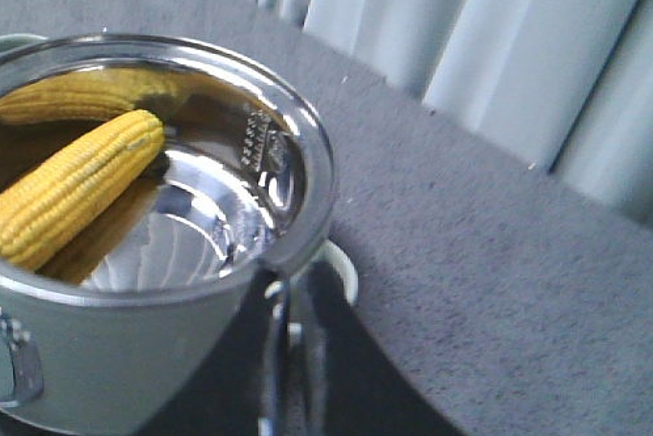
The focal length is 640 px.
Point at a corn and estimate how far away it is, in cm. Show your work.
Position in the image: (43, 210)
Opposite edges: (49, 157), (99, 214)
Span in the image = √((99 - 49)² + (214 - 157)²) = 76 px
Physical span ≈ 4.6 cm
Distance = focal length · physical span / span in the image = 640 · 4.6 / 76 = 38.7 cm
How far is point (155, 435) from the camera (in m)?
0.065
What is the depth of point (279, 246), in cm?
33.3
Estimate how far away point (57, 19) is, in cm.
71.3
